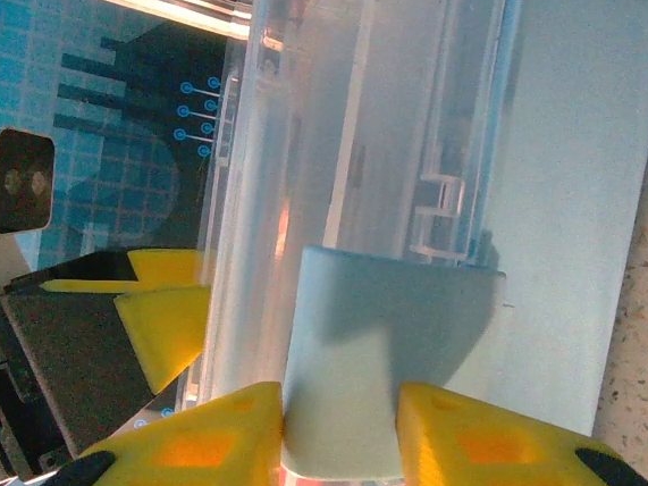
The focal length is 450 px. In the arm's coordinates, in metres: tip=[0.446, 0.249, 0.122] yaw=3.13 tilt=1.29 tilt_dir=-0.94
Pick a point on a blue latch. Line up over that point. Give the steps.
Blue latch: at (379, 337)
Going straight down, the gripper lands at: (371, 405)
Offset right in the image ≈ 0.012 m
Offset up in the image ≈ 0.012 m
Image right, in the arm's axes = (cos(yaw), sin(yaw)) = (cos(3.13), sin(3.13)) = (-1.000, 0.012)
Image up, in the arm's axes = (-sin(yaw), cos(yaw)) = (-0.012, -1.000)
Move = offset right × image right + offset up × image up = 0.012 × (-1.000, 0.012) + 0.012 × (-0.012, -1.000) = (-0.012, -0.012) m
Target = tip + move = (0.446, 0.249) + (-0.012, -0.012) = (0.434, 0.237) m
Length of the move = √((-0.012)² + (-0.012)²) = 0.017 m
Already lined up (within 0.02 m)? 0.017 < 0.02, so yes
